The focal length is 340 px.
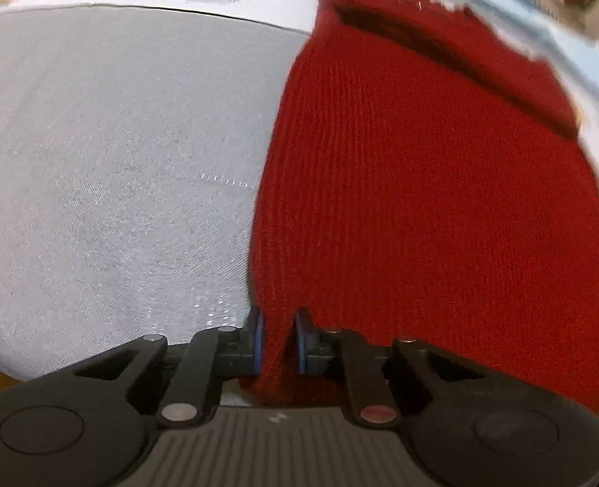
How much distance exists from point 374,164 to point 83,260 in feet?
0.620

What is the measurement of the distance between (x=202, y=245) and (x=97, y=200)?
0.071 meters

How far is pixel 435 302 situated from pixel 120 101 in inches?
9.86

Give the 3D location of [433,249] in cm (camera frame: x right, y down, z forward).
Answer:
(8.5, 0.4, 20.3)

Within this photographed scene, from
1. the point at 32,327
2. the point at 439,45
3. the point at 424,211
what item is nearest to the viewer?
the point at 32,327

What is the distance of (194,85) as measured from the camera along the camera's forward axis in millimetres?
225

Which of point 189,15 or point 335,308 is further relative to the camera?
point 189,15

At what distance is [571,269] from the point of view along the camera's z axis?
23.5cm

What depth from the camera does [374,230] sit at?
0.197 metres

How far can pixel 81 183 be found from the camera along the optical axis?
0.175m

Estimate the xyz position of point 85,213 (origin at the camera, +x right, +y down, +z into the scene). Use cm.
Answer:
(-12.5, -1.6, 16.9)

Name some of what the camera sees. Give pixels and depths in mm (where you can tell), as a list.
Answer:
- red knitted garment (427, 183): 224 mm
- light blue strip (564, 33)
- band (441, 42)

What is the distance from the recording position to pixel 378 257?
0.190m

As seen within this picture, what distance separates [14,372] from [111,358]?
12.3 centimetres

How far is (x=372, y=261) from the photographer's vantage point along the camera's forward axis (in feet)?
0.618

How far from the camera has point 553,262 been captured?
0.233 m

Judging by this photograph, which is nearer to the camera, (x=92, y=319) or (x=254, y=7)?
(x=92, y=319)

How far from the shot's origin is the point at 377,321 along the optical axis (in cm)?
17.3
